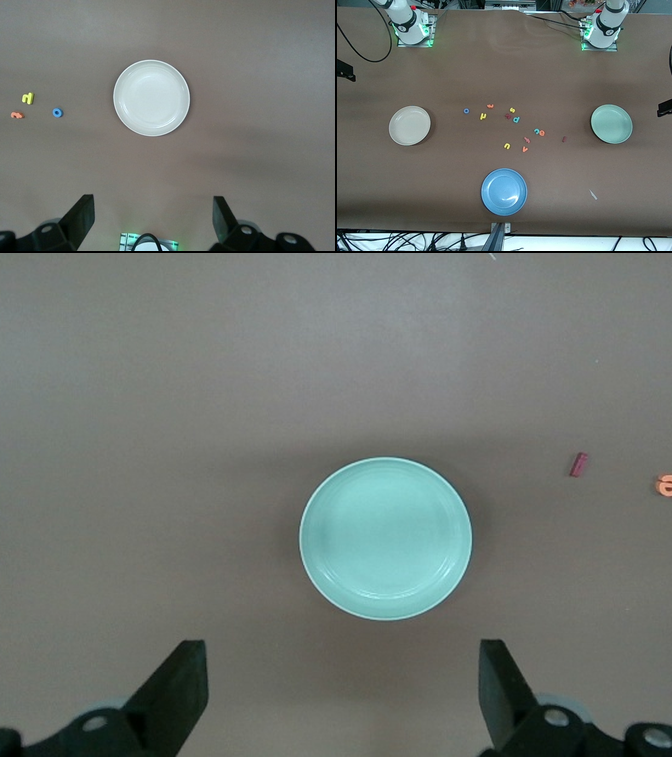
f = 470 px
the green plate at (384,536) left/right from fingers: right 2 cm
